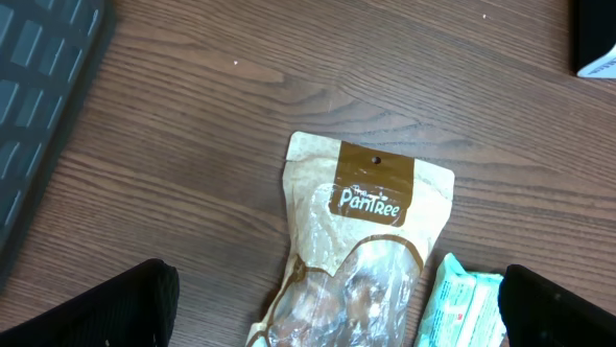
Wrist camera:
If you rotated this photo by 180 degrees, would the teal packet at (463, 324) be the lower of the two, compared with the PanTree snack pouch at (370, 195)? No.
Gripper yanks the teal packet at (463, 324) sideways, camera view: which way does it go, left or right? Left.
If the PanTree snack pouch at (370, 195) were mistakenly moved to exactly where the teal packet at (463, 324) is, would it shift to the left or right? Right.
